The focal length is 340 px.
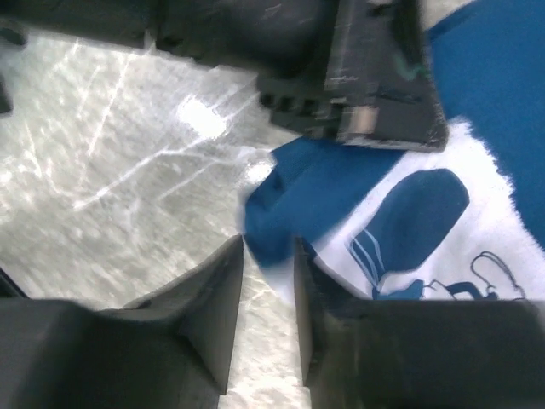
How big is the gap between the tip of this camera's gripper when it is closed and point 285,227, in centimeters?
7.2

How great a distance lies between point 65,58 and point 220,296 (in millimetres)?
268

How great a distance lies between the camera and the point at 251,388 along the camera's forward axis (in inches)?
10.92

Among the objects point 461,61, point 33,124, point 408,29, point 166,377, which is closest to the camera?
point 166,377

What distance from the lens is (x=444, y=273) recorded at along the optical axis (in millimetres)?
192

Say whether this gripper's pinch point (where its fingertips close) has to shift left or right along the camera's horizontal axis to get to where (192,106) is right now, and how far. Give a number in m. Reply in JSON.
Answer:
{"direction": "left", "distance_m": 0.057}

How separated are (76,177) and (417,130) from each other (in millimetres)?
269

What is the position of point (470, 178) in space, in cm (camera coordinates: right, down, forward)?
(10.4, -1.3, 18.1)

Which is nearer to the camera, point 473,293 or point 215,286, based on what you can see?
point 215,286

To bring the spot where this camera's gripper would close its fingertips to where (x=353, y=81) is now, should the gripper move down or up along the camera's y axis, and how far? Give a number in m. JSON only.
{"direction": "up", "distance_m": 0.064}

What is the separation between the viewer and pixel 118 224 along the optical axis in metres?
0.28

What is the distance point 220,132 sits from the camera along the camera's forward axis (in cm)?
23.9

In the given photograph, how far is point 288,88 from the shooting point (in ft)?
0.47

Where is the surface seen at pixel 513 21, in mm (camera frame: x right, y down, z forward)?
(117, -90, 166)

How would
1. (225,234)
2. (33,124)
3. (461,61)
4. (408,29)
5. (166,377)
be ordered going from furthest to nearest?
(33,124), (225,234), (461,61), (408,29), (166,377)

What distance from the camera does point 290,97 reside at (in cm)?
14.5

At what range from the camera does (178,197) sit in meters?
0.26

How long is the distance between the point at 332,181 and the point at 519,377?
0.18 meters

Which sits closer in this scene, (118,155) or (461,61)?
(461,61)

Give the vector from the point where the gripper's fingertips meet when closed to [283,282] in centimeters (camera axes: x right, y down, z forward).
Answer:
(0.8, 4.1, 10.1)

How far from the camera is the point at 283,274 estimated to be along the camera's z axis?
24.8 centimetres

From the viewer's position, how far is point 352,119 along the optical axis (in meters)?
0.13

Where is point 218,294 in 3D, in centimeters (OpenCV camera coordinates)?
(-1.6, 2.4, 8.8)

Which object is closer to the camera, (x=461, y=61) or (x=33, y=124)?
(x=461, y=61)

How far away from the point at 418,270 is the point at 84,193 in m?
0.27

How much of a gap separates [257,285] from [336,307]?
0.622 feet
